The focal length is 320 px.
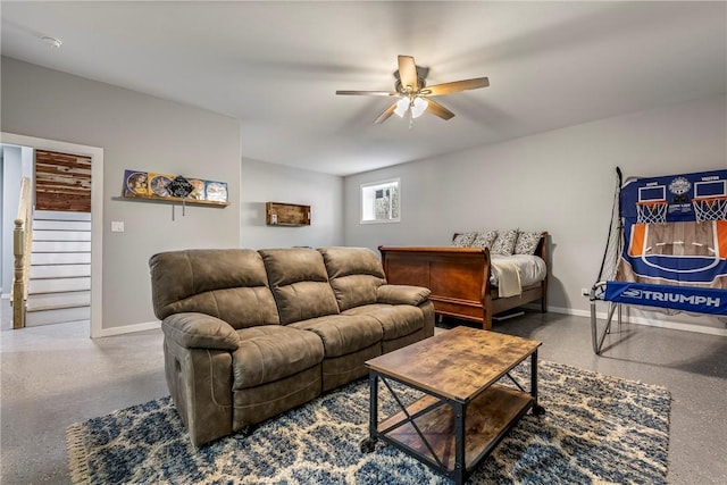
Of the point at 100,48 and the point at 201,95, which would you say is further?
the point at 201,95

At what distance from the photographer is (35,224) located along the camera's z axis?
4.84 metres

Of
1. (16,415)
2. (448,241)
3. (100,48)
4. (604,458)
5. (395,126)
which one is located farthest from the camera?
(448,241)

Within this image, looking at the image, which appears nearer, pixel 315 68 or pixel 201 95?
pixel 315 68

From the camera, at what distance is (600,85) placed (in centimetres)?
339

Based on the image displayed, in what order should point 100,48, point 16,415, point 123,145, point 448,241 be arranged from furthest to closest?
point 448,241, point 123,145, point 100,48, point 16,415

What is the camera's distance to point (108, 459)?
5.01 ft

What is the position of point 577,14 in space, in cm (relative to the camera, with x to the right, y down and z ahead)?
(154, -164, 233)

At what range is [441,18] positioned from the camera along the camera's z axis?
2.38 m

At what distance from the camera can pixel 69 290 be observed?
15.2 ft

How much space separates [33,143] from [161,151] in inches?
42.2

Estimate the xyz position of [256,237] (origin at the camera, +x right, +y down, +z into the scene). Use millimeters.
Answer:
(-2174, -92, 6555)

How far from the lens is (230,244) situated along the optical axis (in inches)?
173

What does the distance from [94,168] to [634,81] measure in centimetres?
567

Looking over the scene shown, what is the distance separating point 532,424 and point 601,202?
375 cm

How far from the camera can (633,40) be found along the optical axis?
8.60 feet

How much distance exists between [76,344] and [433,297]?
3794 mm

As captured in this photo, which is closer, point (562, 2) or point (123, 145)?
point (562, 2)

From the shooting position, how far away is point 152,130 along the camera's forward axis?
3.76 m

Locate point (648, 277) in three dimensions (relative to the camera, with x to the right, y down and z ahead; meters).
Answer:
(3.07, 0.38, 3.49)

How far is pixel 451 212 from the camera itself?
5.98 m

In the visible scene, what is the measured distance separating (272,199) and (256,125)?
7.60 ft

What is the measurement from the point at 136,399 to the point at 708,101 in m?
6.19
